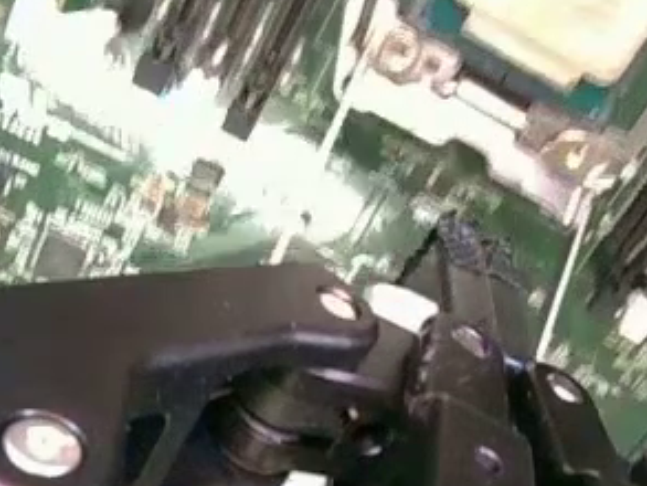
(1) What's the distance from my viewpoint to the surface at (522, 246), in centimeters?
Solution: about 22cm
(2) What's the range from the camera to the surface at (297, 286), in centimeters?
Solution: about 12cm
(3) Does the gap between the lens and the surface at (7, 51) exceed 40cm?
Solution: no
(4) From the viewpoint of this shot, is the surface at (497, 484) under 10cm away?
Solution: yes
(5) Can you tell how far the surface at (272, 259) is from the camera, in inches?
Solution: about 9in
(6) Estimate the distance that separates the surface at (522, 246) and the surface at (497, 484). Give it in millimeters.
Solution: about 137mm
